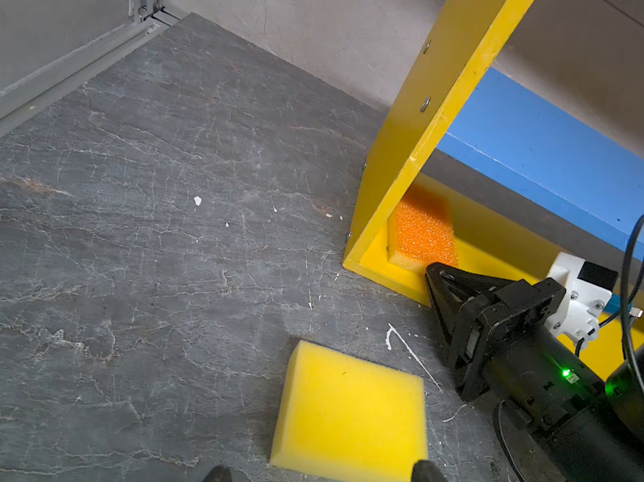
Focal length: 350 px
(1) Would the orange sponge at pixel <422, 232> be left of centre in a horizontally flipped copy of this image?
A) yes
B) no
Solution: A)
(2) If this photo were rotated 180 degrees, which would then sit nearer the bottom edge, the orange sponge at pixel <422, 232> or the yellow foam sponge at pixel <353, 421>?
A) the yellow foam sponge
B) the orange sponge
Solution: B)
